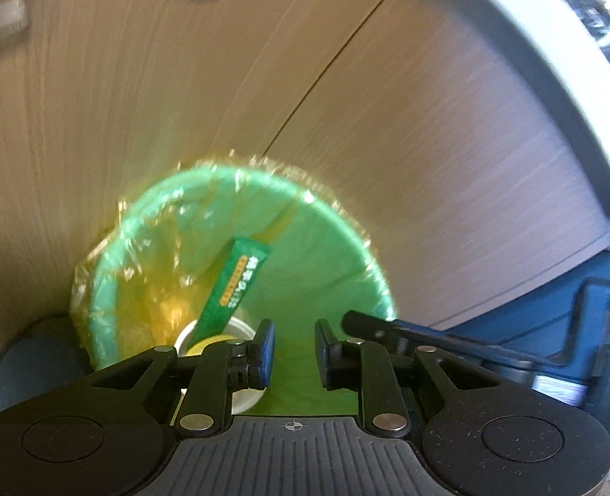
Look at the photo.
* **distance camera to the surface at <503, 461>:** 4.3 cm.
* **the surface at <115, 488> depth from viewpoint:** 3.6 cm.
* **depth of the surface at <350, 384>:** 10.3 cm.
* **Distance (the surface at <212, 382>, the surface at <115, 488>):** 4.0 cm.
